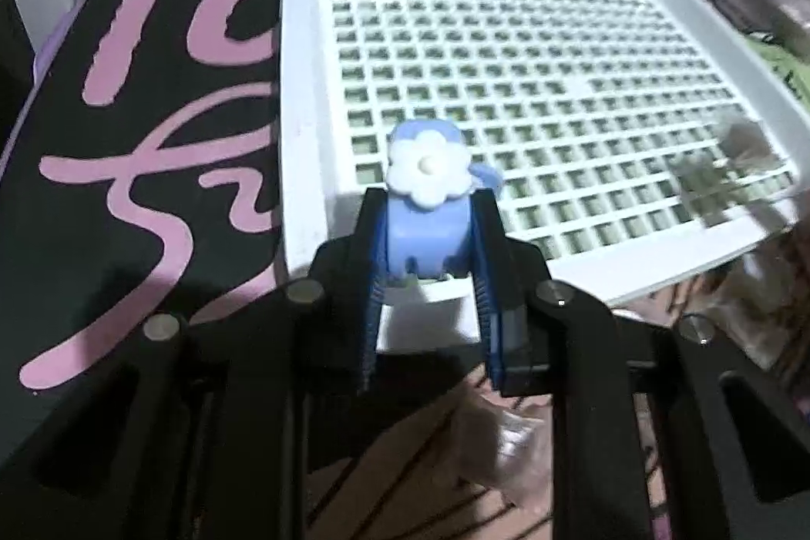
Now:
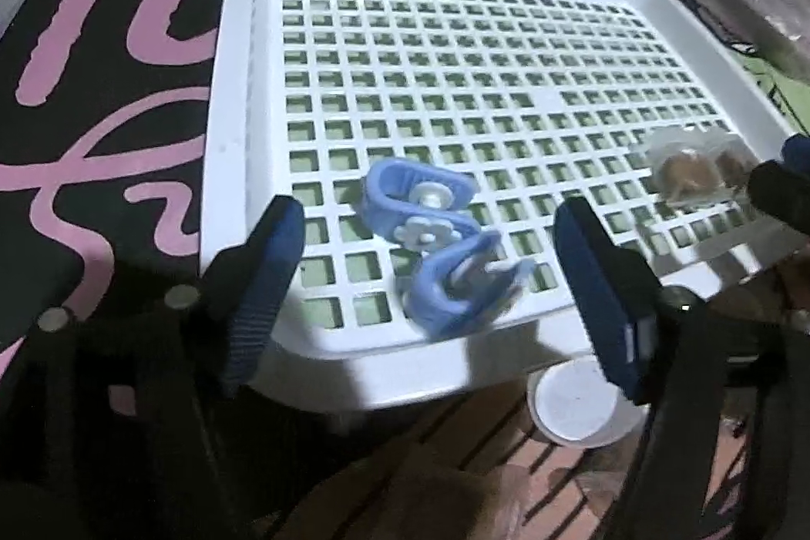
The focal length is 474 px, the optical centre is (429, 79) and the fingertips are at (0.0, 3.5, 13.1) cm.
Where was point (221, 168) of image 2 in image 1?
[297, 150]
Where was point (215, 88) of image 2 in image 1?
[283, 81]
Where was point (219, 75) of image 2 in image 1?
[286, 69]
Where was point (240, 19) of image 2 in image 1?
[300, 20]
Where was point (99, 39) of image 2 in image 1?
[160, 43]
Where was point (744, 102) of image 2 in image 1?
[760, 86]
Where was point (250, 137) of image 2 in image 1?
[319, 124]
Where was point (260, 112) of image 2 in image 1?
[324, 103]
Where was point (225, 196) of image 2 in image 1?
[302, 178]
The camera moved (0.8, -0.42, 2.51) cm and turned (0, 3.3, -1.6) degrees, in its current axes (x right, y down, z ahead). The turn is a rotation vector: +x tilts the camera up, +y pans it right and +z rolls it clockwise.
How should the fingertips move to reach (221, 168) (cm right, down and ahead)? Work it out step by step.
Match in image 1: (297, 150)
Lens distortion: too large to triangulate
Depth by eye: about 14.0 cm
Right of the camera: about -6.7 cm
Down from the camera: about 2.9 cm
From the fingertips = (right, down, depth) - fingertips = (-6.7, 2.9, 14.0) - (0.0, 3.5, 13.1) = (-6.7, -0.6, 0.9) cm
Between the fingers? no
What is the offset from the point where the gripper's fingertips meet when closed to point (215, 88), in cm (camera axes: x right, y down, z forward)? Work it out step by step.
Match in image 1: (283, 81)
Lens distortion: too large to triangulate
Depth by eye: about 16.5 cm
Right of the camera: about -8.0 cm
Down from the camera: about 0.4 cm
From the fingertips = (right, down, depth) - fingertips = (-8.0, 0.4, 16.5) - (0.0, 3.5, 13.1) = (-8.0, -3.1, 3.4) cm
Between the fingers? no
